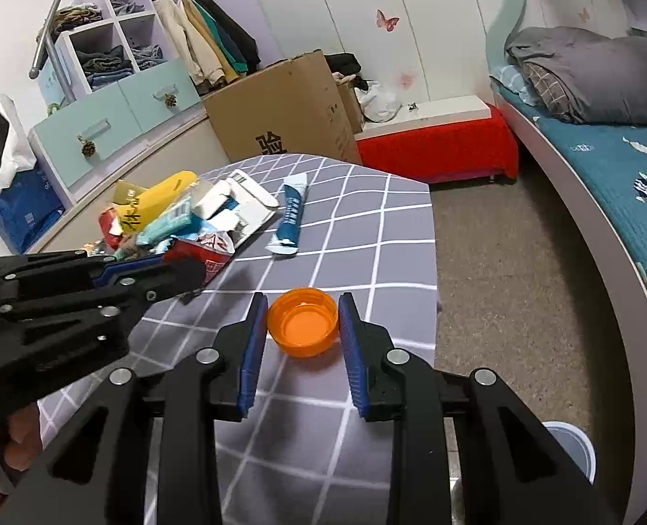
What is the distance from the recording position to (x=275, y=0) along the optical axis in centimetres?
111.2

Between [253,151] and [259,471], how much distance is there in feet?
3.775

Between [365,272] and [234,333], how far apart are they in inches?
3.68

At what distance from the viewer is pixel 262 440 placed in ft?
0.369

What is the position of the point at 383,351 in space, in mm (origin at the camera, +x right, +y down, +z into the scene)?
(19, 28, 88)

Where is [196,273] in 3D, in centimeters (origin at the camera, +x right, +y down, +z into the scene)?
(-6.7, 0.7, 14.5)

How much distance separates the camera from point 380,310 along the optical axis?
0.147 metres

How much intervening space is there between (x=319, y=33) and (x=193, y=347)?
1.675 m

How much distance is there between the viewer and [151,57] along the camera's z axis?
2.821ft

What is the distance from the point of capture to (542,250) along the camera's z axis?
91.2 centimetres

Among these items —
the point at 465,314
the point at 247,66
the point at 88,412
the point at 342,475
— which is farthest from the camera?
the point at 247,66

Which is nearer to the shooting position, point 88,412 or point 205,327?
point 88,412

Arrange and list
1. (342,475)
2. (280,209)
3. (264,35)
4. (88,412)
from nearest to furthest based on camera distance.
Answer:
(88,412) → (342,475) → (280,209) → (264,35)

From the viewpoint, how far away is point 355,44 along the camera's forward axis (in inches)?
49.19

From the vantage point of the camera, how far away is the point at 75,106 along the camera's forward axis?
0.580 metres

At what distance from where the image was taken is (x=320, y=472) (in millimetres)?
96

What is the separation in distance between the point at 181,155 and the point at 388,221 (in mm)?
997

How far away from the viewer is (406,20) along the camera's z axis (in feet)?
3.550

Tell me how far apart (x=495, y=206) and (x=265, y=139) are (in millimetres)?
1066

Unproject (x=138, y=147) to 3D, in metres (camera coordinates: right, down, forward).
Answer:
(-0.670, -0.403, 0.845)

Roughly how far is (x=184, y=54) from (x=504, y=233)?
1.575 m

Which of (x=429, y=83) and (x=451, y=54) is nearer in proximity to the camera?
(x=451, y=54)

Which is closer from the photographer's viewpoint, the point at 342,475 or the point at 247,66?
the point at 342,475
